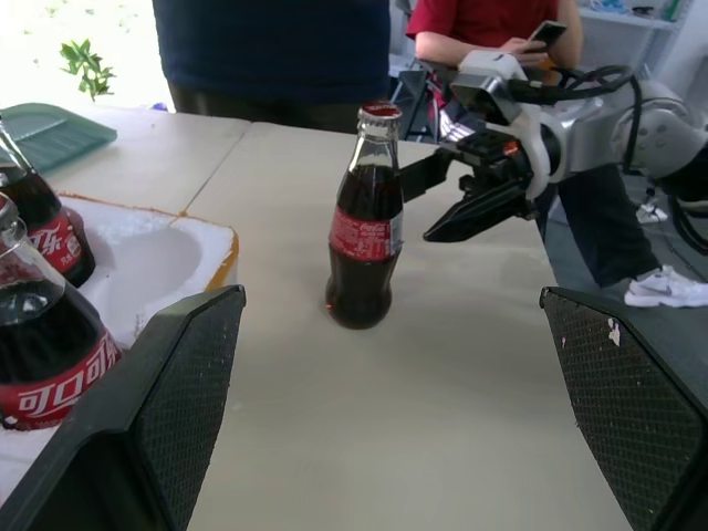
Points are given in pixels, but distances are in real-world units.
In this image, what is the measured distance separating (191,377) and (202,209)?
44.1 cm

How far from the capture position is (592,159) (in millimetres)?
358

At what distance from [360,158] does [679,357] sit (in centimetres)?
24.5

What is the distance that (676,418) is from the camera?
2.39 inches

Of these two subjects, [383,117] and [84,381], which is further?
[383,117]

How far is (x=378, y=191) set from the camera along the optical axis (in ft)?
0.963

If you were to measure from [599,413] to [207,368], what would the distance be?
72 millimetres

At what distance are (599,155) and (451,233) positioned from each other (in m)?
0.153

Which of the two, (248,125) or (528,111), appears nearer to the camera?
(528,111)

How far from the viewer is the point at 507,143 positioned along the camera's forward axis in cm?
32.8

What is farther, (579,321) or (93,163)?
(93,163)

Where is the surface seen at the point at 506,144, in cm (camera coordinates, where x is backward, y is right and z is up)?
(-32.7, 11.6, 9.3)

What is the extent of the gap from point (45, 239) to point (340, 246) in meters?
0.183

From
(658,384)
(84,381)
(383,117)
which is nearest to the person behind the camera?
(658,384)

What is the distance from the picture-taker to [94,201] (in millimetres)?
294

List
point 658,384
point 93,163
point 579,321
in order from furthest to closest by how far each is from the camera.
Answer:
point 93,163
point 579,321
point 658,384

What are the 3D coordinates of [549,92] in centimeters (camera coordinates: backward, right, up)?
(-29.9, 13.6, 12.2)

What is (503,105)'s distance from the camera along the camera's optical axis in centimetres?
31.1

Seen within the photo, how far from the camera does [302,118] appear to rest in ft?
2.560

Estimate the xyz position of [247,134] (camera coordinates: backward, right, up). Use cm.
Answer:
(-66.3, -16.0, 20.3)

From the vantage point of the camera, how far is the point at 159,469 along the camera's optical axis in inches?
2.43

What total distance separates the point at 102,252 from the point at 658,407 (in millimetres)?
302

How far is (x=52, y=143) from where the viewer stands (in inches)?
21.09
